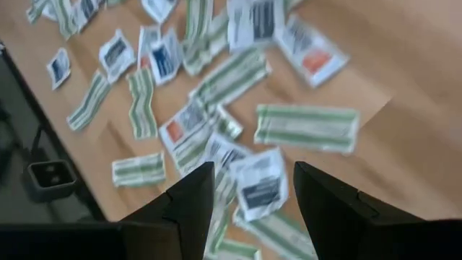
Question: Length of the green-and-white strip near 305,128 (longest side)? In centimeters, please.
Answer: about 8.3 cm

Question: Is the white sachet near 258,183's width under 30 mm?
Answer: no

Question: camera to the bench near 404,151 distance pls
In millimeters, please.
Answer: about 169 mm

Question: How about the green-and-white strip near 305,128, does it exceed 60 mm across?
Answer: no

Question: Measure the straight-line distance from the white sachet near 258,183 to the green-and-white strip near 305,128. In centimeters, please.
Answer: about 6.5 cm

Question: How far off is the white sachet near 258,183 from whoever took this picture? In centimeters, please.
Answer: about 21.3 cm

